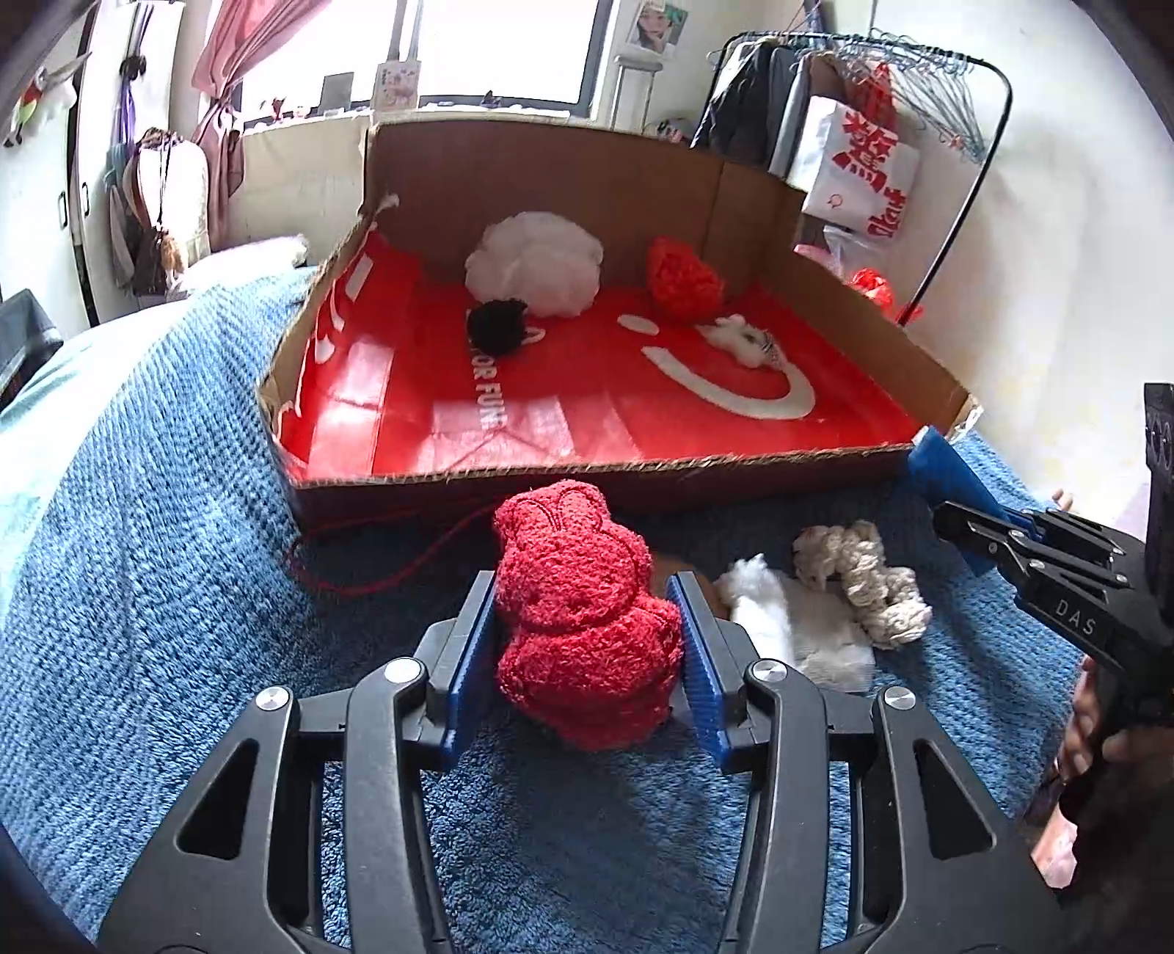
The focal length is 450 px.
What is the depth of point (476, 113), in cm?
131.8
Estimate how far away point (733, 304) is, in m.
0.40
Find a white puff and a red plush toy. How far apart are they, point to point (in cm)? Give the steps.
White puff: at (534, 265), depth: about 27.2 cm
Red plush toy: at (580, 624), depth: about 9.3 cm
Offset across the image: about 16.8 cm
Depth offset = 27.2 - 9.3 = 17.9 cm
Total distance = sqrt(offset across the image^2 + depth offset^2) = sqrt(16.8^2 + 17.9^2) = 24.5 cm
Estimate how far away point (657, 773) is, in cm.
11.1
